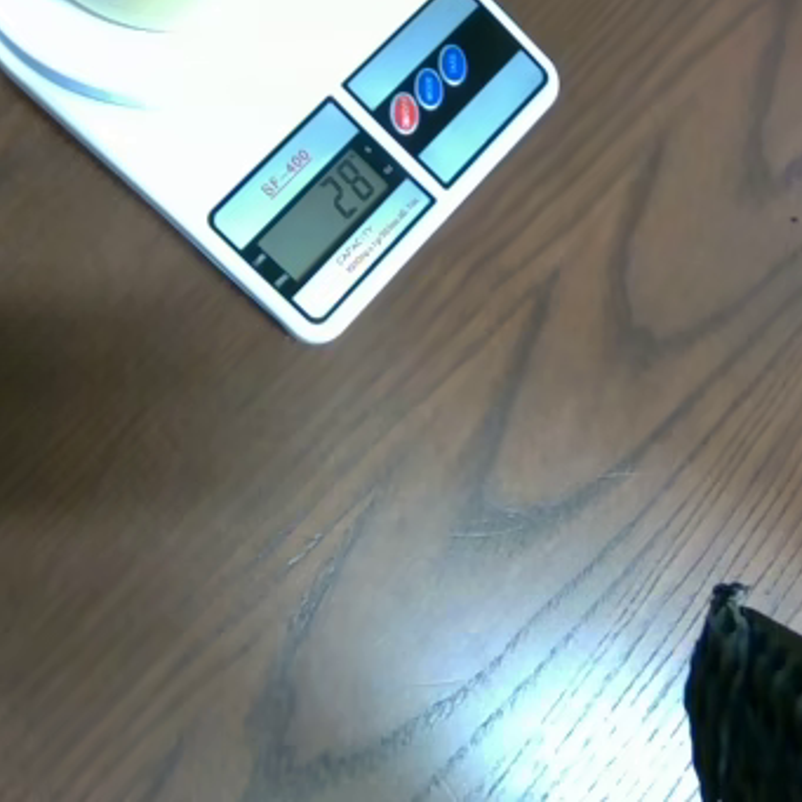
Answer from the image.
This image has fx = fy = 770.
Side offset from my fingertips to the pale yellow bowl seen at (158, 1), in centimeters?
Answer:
Left: 5.6 centimeters
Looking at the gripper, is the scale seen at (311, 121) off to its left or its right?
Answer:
Left
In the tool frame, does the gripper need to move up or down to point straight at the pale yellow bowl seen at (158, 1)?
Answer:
Up
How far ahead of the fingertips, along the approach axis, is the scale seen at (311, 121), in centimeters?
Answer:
22.2 centimeters
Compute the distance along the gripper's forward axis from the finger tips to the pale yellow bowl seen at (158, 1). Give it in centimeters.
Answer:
19.2 centimeters
